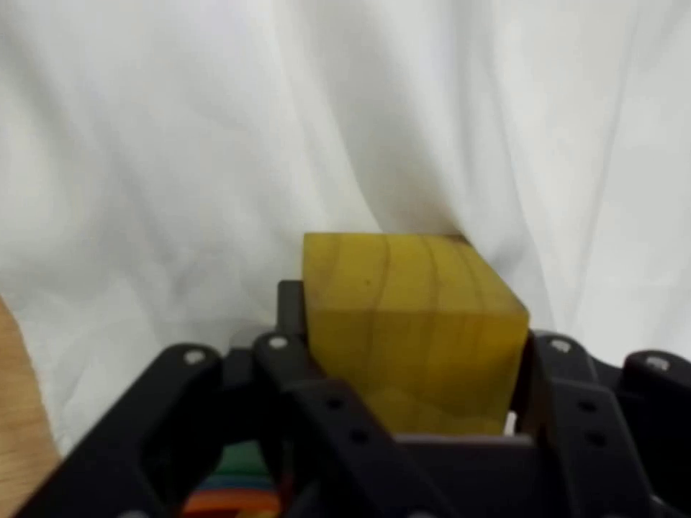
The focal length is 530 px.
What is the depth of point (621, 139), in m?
0.207
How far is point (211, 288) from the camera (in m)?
0.188
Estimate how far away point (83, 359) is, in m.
0.191
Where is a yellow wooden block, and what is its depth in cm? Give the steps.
Pixel: (407, 345)
Edges: (302, 331), (527, 337)
Span in pixels = √((527 − 302)² + (337 − 331)²) = 225 px
Physical span ≈ 5.5 cm
Distance from the camera = focal length × physical span / span in pixels = 530 × 5.5 / 225 = 13.0 cm
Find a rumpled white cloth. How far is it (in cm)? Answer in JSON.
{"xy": [120, 180], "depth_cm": 17.7}
